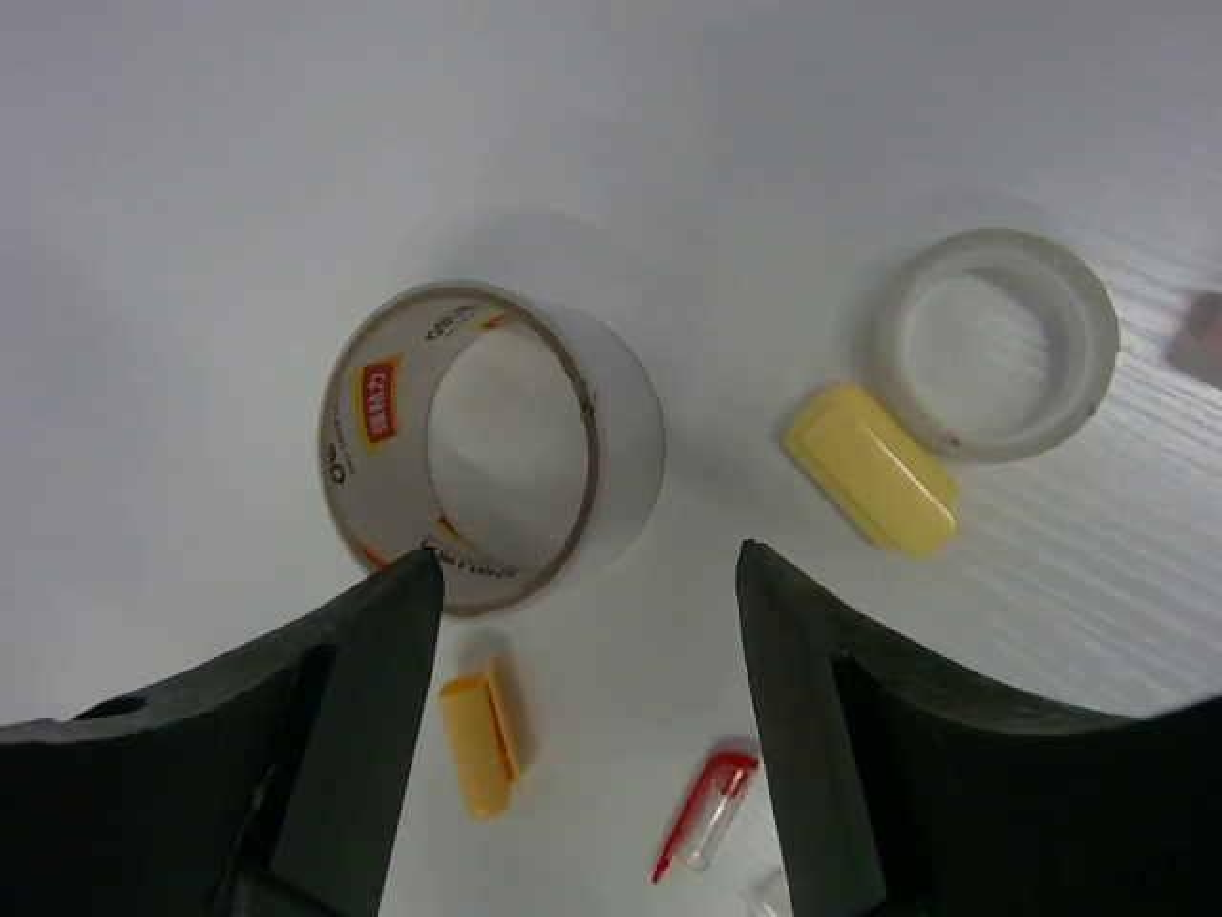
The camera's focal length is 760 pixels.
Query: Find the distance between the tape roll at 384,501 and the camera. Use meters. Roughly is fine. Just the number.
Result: 0.22
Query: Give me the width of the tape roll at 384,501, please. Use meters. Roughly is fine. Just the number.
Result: 0.09
